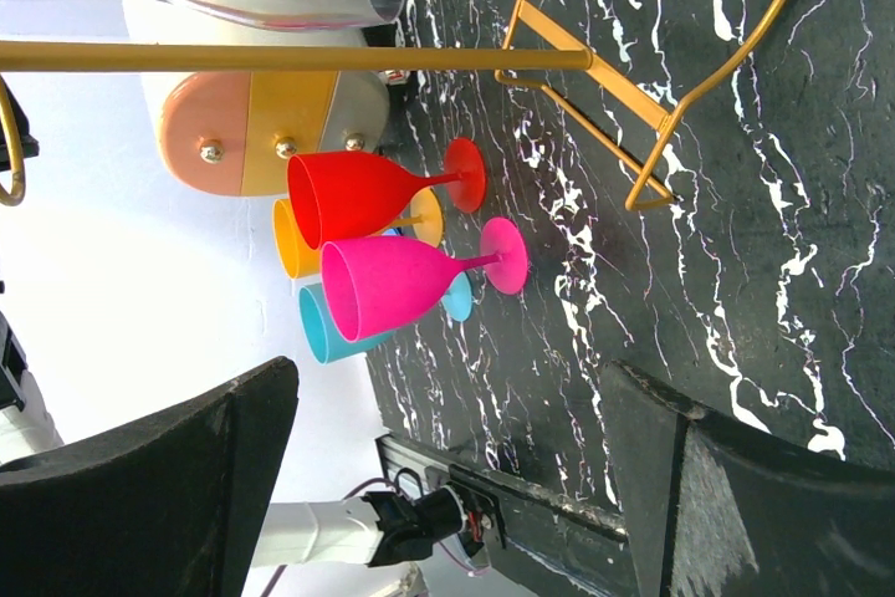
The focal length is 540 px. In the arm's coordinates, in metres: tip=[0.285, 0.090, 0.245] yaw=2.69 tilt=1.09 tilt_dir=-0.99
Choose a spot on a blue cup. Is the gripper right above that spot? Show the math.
Blue cup: pixel (328, 345)
Where the gripper would land: (856, 243)
Gap right in the image ≈ -0.340 m
Gap up in the image ≈ -0.158 m
Image right, in the arm's axes = (cos(yaw), sin(yaw)) = (cos(2.69), sin(2.69)) = (-0.900, 0.436)
Image up, in the arm's axes = (-sin(yaw), cos(yaw)) = (-0.436, -0.900)
Move = gap right × image right + gap up × image up = -0.340 × (-0.900, 0.436) + (-0.158) × (-0.436, -0.900) = (0.375, -0.006) m
Target = tip + move = (0.285, 0.090) + (0.375, -0.006) = (0.660, 0.084) m
Distance to move = √(0.375² + (-0.006)²) = 0.375 m
Lined up (within 0.02 m)? 0.375 ≥ 0.02, so no
